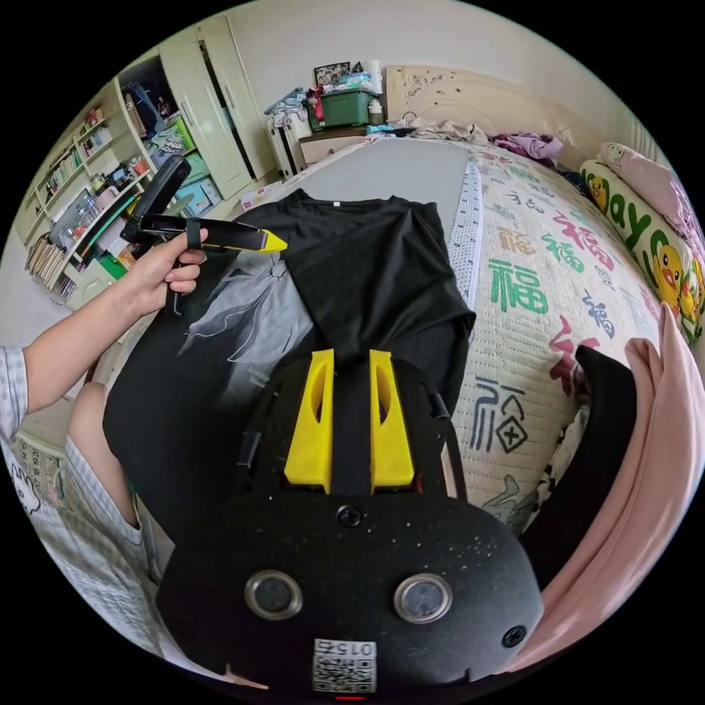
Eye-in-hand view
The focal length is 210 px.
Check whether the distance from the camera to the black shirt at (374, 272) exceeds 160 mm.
Yes
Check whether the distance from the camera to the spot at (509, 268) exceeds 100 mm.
Yes
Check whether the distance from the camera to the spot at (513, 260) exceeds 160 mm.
Yes
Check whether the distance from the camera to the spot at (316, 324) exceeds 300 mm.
No
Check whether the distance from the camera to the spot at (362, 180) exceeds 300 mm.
Yes
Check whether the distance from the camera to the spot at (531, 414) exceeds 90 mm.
Yes
